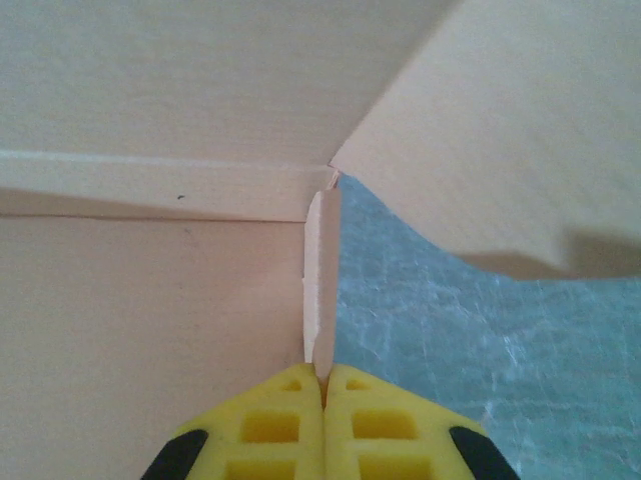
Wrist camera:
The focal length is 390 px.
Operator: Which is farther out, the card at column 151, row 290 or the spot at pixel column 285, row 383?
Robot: The card at column 151, row 290.
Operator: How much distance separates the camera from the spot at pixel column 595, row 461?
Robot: ~21.1 centimetres.
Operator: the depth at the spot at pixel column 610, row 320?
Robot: ~25.4 centimetres.
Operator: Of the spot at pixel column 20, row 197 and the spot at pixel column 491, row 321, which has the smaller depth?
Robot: The spot at pixel column 20, row 197.
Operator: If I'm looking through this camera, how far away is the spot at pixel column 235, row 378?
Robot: ~11.8 centimetres.
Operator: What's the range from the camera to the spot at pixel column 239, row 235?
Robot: ~12.8 centimetres.
